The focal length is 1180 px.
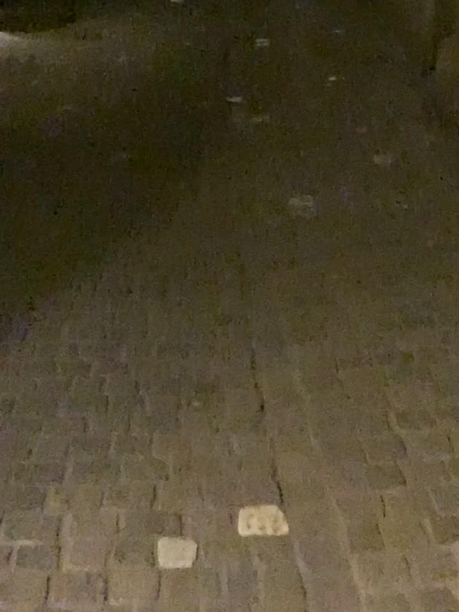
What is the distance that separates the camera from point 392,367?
3108 millimetres

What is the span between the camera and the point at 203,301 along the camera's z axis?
356 cm

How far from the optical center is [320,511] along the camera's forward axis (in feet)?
8.21

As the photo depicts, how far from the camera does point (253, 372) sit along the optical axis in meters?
3.11

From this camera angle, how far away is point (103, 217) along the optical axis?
426cm

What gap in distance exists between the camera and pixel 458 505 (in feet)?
8.15

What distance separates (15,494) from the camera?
2547 millimetres

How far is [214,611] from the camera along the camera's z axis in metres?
2.20

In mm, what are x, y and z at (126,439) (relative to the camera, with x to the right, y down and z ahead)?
(-240, 310, 2783)

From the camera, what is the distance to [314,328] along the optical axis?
3356 millimetres
